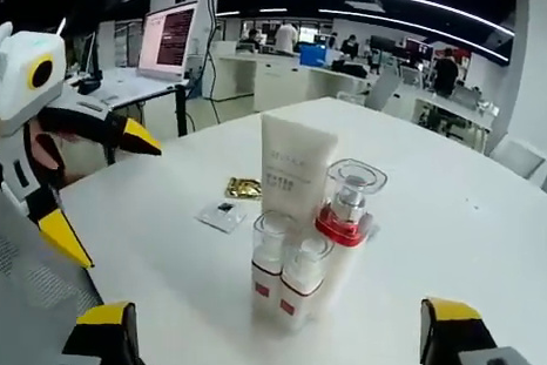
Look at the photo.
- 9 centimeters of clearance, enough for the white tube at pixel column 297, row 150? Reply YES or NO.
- YES.
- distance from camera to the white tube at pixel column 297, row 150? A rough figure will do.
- Roughly 17 centimeters.
